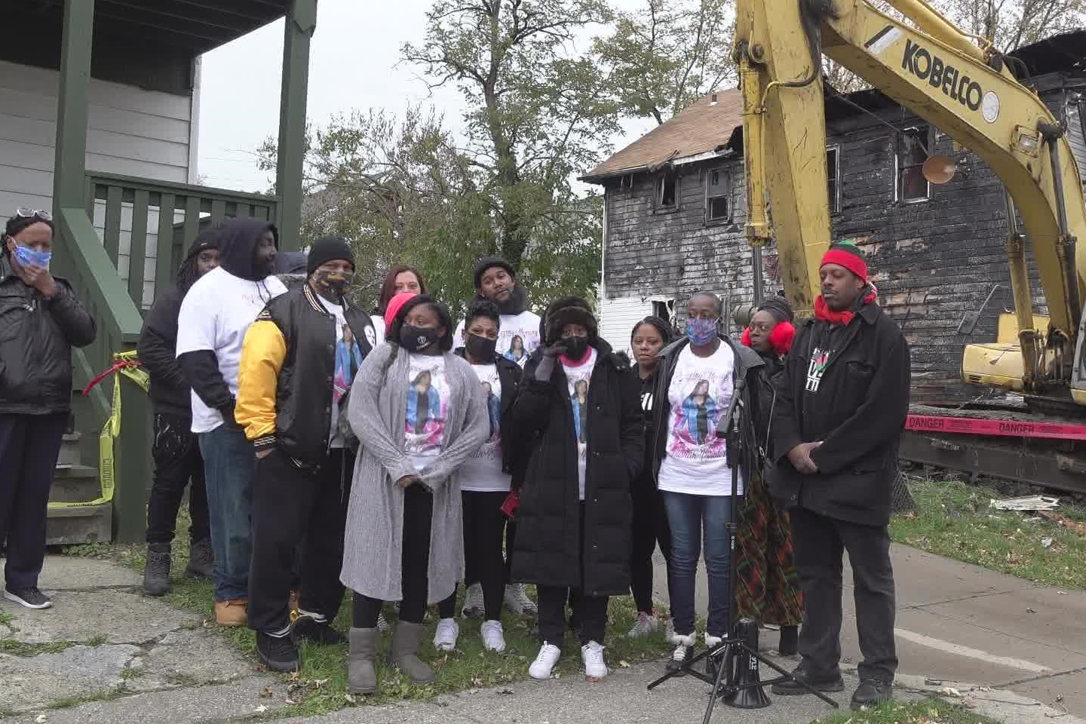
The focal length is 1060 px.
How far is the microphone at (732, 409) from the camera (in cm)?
486.7
